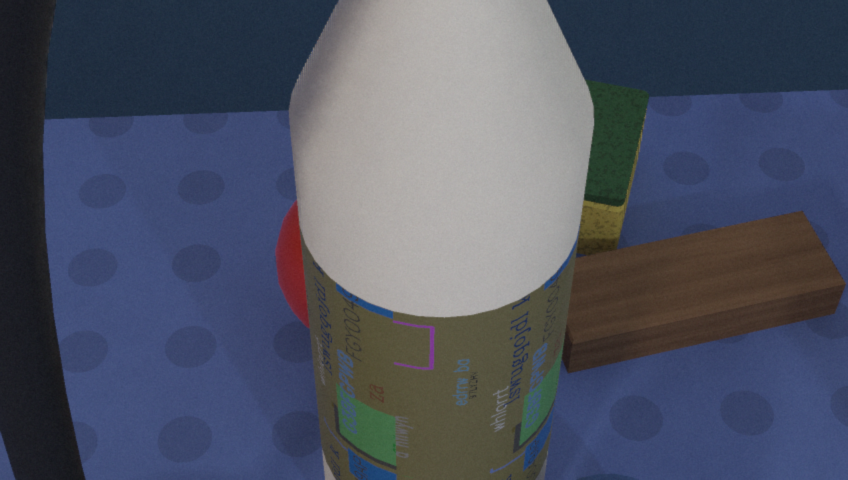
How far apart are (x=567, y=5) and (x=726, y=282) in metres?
0.497

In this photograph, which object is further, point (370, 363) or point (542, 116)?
point (370, 363)

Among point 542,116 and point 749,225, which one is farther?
point 749,225

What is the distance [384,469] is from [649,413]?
13.5 centimetres

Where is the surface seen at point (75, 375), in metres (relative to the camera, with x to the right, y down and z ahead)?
(-0.131, 0.051, 0.512)

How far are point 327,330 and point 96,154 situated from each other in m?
0.249

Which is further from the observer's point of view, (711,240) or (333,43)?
(711,240)

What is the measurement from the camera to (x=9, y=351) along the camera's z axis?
250mm

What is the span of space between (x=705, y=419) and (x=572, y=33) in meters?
0.543

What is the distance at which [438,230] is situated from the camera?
31.8 cm

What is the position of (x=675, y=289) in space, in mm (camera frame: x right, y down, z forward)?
(95, 19, 514)

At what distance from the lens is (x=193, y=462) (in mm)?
488

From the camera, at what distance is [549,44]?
0.313m

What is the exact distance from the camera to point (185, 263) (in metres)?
0.547

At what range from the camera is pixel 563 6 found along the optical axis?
978 mm

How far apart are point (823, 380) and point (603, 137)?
125 millimetres

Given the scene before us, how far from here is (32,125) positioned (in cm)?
19.5

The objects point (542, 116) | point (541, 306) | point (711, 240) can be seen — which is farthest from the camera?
point (711, 240)

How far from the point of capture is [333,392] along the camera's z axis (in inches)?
15.58

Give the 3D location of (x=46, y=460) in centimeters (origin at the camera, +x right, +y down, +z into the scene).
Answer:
(-8.0, 4.7, 28.9)

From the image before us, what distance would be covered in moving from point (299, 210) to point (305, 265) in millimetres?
21

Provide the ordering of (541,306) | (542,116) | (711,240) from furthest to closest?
(711,240), (541,306), (542,116)

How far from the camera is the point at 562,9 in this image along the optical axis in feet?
3.216
